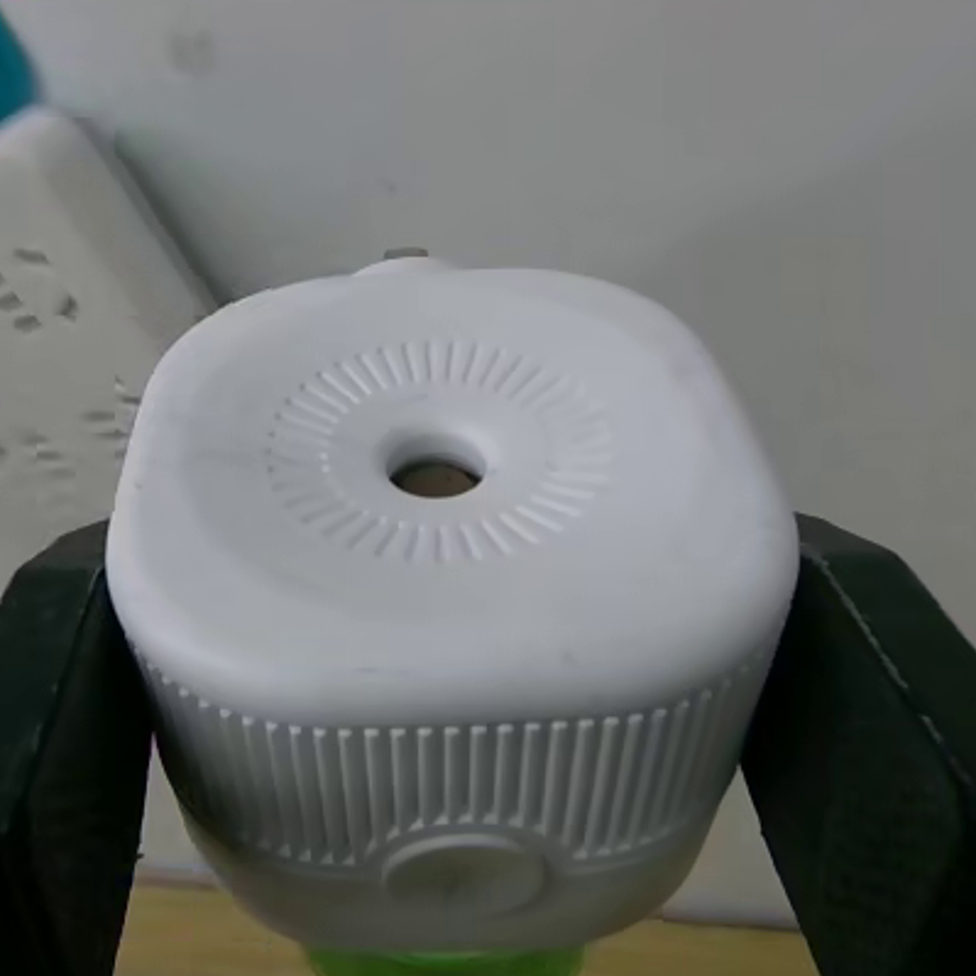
Q1. Suppose you tipped the photo onto its side so its top edge faced right. Which of the power strip or the mosquito repellent heater would sit nearer the left edge?
[A] the power strip
[B] the mosquito repellent heater
A1. B

Q2. Moving a pointer rightward across the image, is the mosquito repellent heater reached after the power strip?
[A] no
[B] yes
A2. B

Q3. From the camera's view, the space between the mosquito repellent heater and the power strip lies on which side of the mosquito repellent heater, right or left?
[A] left
[B] right
A3. A

Q4. Suppose one were moved onto the camera's line of sight to the other, both keeping their distances. Which of the power strip or the mosquito repellent heater would do the blocking?
[A] the power strip
[B] the mosquito repellent heater
A4. B

Q5. Which of the mosquito repellent heater or the power strip could the wrist camera touch with a shorter straight move?
[A] the power strip
[B] the mosquito repellent heater
A5. B

